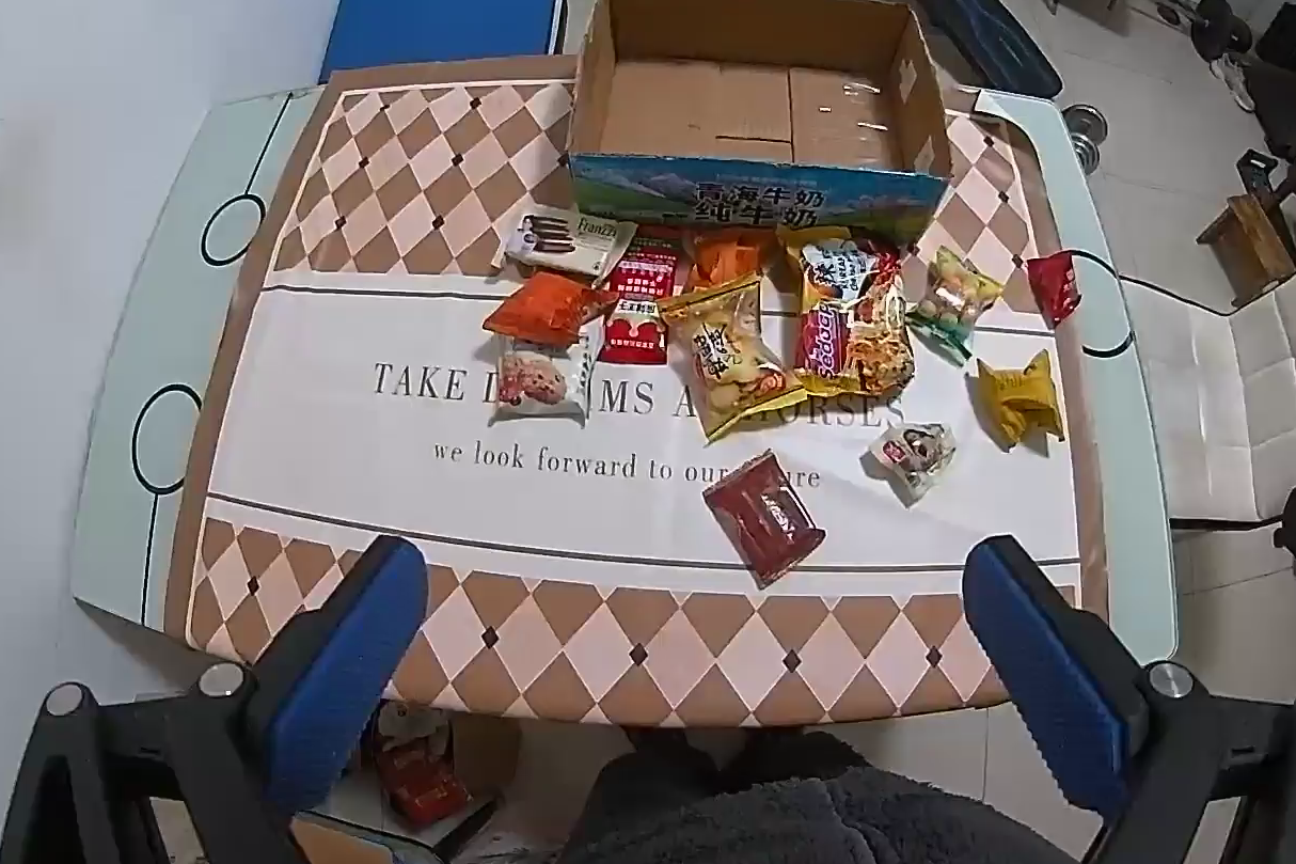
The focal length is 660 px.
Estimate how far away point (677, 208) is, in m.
0.606
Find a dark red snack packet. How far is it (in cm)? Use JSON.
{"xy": [755, 501], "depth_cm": 52.7}
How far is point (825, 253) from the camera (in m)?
0.593
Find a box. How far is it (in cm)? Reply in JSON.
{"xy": [720, 106], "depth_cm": 70.1}
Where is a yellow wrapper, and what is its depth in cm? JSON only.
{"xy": [1016, 399], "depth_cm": 53.5}
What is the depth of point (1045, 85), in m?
1.577
